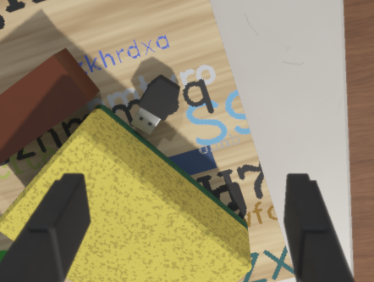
Euclidean distance the surface at <154, 228> to the sponge at <141, 226> = 0.6 centimeters
depth reading for the USB stick at <156, 103> = 22.5 centimeters
dist the block at <25, 111> to the USB stick at <156, 103> = 6.5 centimeters
depth to the block at <25, 111> = 22.3 centimeters
Distance (the surface at <279, 131>, the surface at <272, 11>) = 6.5 centimeters
depth at the sponge at <141, 226> = 21.8 centimeters
measured depth of the surface at <279, 131> = 23.9 centimeters
